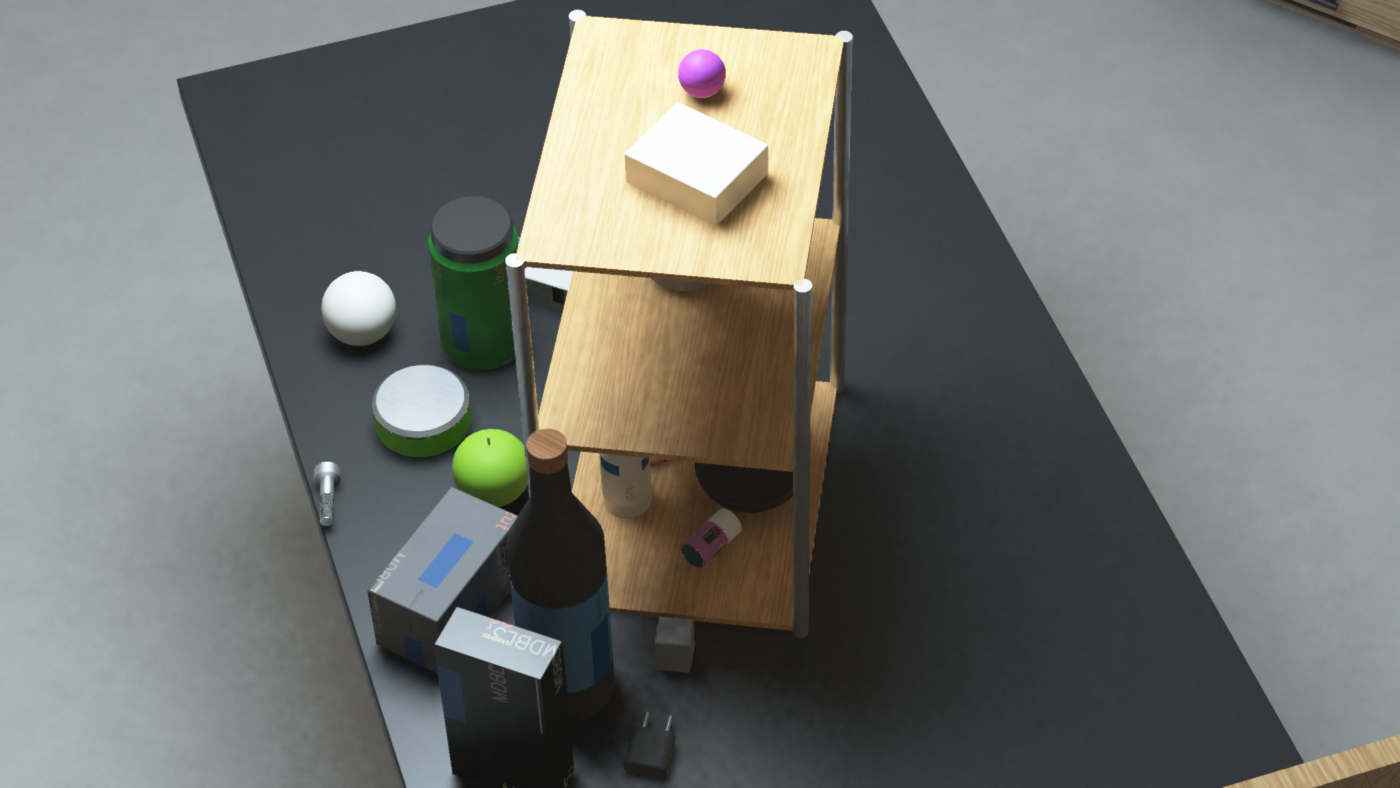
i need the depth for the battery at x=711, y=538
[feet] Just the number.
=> 8.3
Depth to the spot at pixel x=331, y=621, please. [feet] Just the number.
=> 11.5
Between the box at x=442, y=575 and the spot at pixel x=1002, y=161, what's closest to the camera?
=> box at x=442, y=575
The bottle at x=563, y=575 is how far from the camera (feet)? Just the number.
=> 7.5
